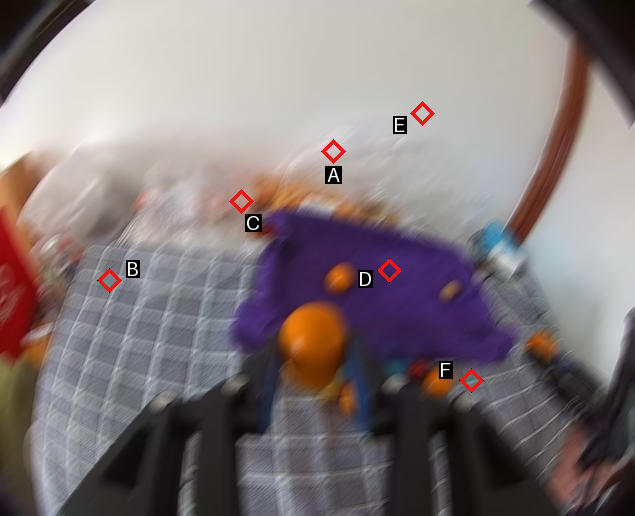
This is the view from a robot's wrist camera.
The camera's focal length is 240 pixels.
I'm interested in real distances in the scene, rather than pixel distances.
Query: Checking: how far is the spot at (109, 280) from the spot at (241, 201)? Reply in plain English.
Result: Around 22 centimetres, point to point.
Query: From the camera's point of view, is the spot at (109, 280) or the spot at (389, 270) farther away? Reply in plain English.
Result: The farther one is the spot at (389, 270).
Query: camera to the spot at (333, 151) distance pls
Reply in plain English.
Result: Estimated at 38 centimetres.
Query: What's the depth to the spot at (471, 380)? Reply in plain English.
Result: Approximately 25 centimetres.
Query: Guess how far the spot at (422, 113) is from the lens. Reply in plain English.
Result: Estimated at 37 centimetres.
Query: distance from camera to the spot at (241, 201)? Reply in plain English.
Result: Roughly 33 centimetres from the viewpoint.
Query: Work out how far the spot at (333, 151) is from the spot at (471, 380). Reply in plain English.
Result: It's about 42 centimetres.
